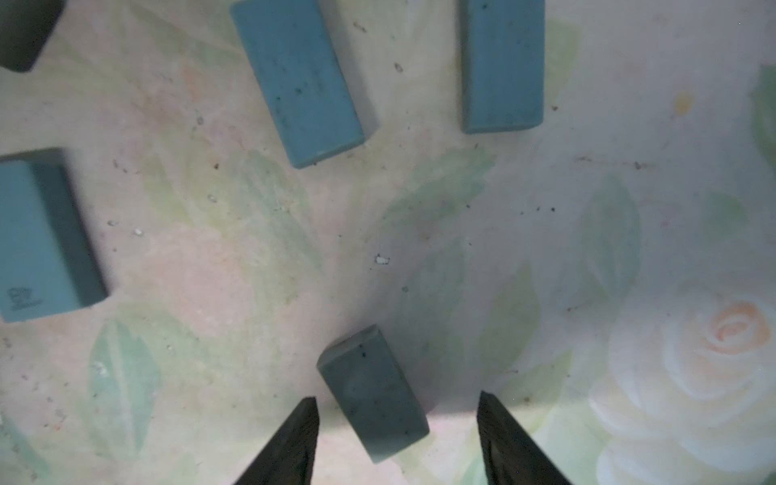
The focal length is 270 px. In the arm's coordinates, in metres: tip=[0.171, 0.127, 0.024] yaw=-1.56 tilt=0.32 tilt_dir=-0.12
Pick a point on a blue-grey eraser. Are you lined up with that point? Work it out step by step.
Blue-grey eraser: pixel (371, 393)
Spot straight below the gripper: (392, 399)
Gap right in the image ≈ -0.007 m
Gap up in the image ≈ 0.002 m
Image right, in the arm's axes = (cos(yaw), sin(yaw)) = (cos(-1.56), sin(-1.56)) = (0.011, -1.000)
Image up, in the arm's axes = (-sin(yaw), cos(yaw)) = (1.000, 0.011)
Move = gap right · image right + gap up · image up = -0.007 · (0.011, -1.000) + 0.002 · (1.000, 0.011) = (0.002, 0.007) m
Target = tip + move = (0.171, 0.127) + (0.002, 0.007) = (0.173, 0.134) m
Length of the move = √(0.002² + 0.007²) = 0.007 m
Lined up (within 0.02 m)? 0.007 < 0.02, so yes
